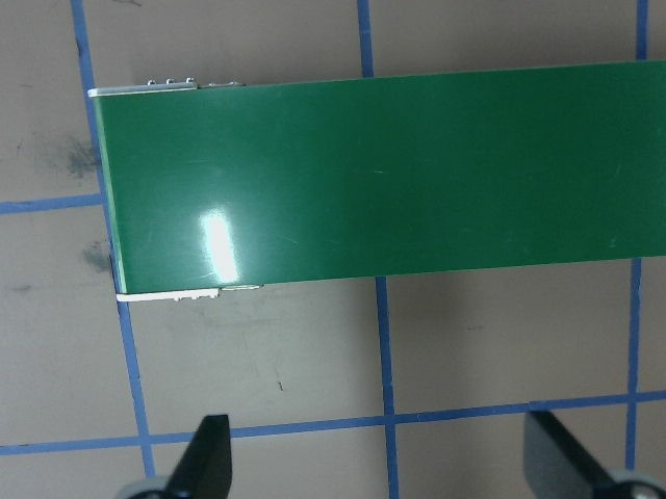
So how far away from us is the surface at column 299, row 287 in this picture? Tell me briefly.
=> The camera is separated from the surface at column 299, row 287 by 0.448 m.
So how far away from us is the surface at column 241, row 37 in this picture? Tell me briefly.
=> The camera is separated from the surface at column 241, row 37 by 0.412 m.
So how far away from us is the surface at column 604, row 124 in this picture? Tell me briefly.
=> The camera is separated from the surface at column 604, row 124 by 0.369 m.
